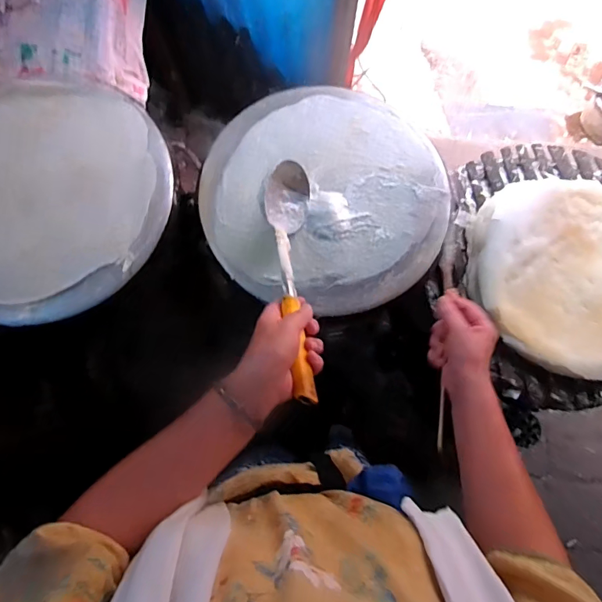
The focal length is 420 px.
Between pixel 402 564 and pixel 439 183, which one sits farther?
pixel 439 183

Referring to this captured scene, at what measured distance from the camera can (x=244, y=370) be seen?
383 mm

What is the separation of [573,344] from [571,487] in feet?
3.30

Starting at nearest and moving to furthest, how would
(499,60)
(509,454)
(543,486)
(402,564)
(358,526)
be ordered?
(402,564)
(358,526)
(509,454)
(543,486)
(499,60)

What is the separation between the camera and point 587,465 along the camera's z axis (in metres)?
1.41

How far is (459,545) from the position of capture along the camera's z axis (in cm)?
33.4

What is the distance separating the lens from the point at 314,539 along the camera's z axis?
33.1 cm

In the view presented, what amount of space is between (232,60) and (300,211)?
3.155ft

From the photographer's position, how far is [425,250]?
626 mm

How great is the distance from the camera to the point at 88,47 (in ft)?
2.67

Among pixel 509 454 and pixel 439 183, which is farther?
pixel 439 183

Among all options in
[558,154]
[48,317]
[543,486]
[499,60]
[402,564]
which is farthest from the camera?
[499,60]

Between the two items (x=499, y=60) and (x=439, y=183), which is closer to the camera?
(x=439, y=183)

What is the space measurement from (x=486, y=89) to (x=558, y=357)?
68.01 inches

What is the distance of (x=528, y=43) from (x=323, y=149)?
2144 mm

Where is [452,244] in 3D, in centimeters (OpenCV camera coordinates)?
(27.8, -10.4, 76.9)

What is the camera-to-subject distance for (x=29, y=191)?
587 millimetres

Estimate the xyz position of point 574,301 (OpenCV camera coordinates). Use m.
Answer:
(0.473, 0.001, 0.722)

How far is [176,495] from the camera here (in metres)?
0.35

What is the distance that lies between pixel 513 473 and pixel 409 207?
383mm

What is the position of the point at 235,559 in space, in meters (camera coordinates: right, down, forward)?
(-0.044, 0.173, 0.279)

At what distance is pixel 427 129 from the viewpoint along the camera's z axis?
1.65 meters

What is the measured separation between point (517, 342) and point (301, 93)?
0.55 metres
